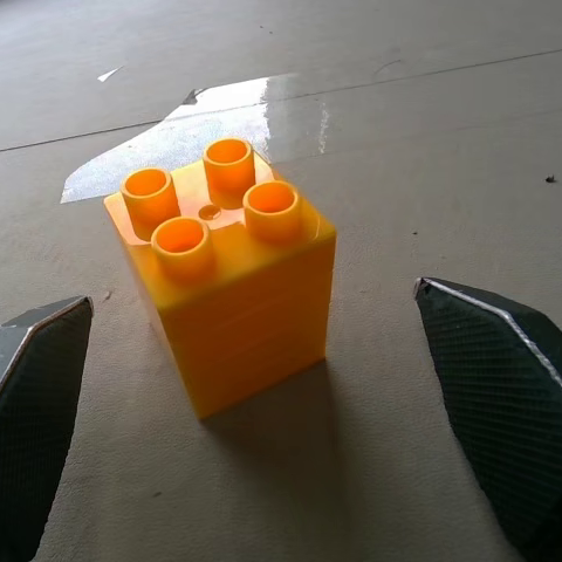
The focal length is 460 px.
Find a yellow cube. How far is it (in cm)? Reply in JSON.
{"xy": [232, 252], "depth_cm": 7.6}
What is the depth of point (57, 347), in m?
0.08
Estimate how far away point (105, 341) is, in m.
0.11
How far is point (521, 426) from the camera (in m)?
0.07
